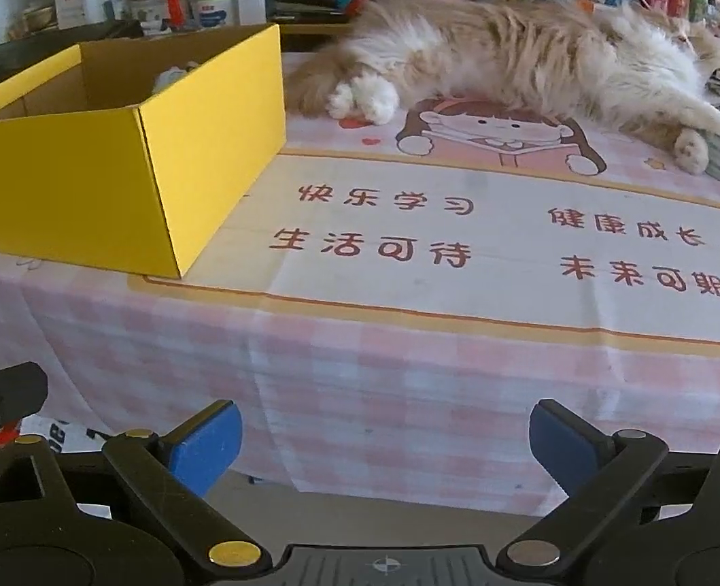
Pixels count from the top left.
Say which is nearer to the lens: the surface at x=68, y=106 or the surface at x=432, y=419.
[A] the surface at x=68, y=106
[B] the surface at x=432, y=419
[B]
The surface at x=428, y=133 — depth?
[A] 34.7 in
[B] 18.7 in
[B]
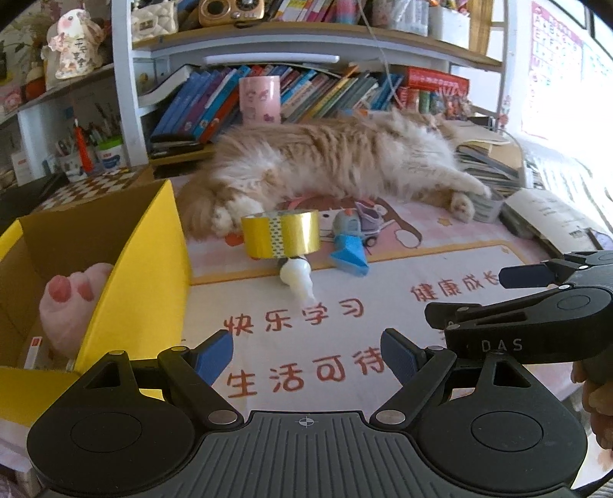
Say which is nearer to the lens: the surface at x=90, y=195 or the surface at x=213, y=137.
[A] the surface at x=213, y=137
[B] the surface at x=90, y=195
[B]
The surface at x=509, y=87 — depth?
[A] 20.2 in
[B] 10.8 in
[A]
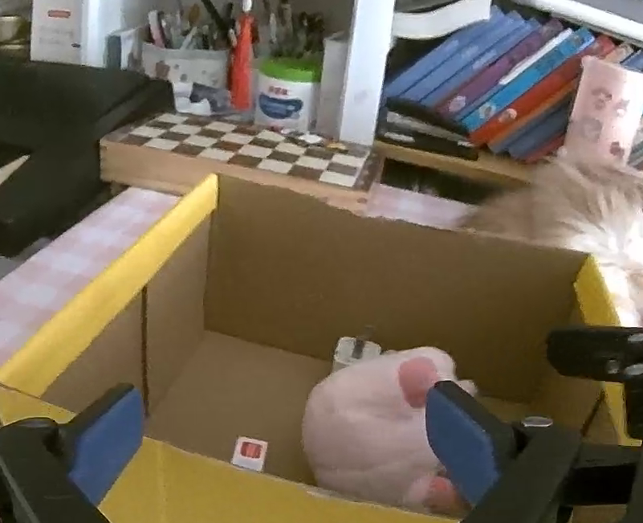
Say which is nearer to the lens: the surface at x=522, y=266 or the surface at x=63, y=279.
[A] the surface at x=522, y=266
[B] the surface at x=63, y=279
[A]
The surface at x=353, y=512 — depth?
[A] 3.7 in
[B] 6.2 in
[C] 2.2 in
[B]
